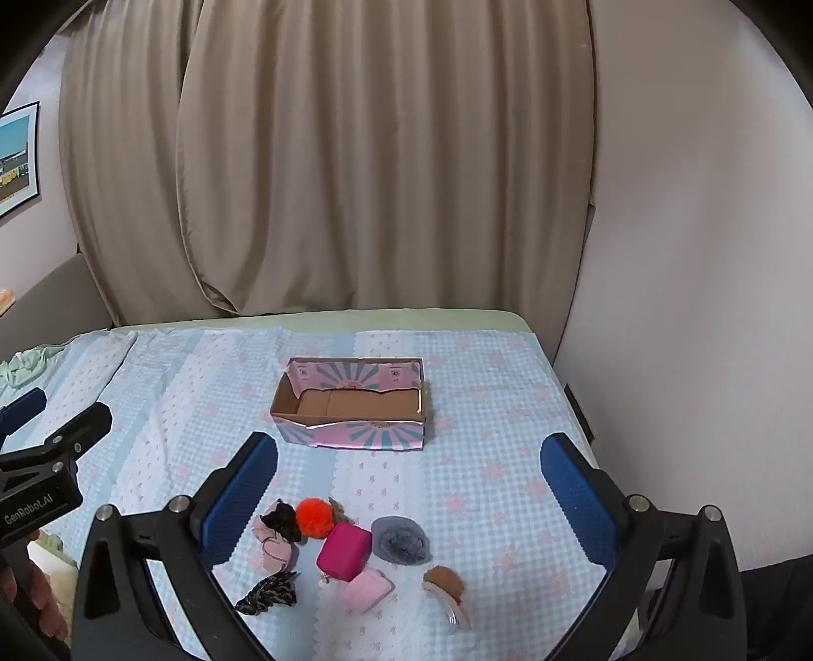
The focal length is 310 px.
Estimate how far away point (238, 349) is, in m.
0.895
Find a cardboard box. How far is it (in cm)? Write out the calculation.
Pixel: (329, 402)
Edges: (272, 403), (424, 404)
Size in pixels = sqrt((424 - 272)^2 + (404 - 403)^2) = 152 px
Actual size ≈ 34.5 cm
Depth = focal length * actual size / size in pixels = 310 * 34.5 / 152 = 70.4 cm
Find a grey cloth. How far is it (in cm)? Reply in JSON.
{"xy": [399, 540], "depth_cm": 41.7}
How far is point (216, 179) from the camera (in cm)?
73.7
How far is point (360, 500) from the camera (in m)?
0.542
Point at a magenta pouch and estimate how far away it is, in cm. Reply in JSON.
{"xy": [348, 545], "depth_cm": 43.5}
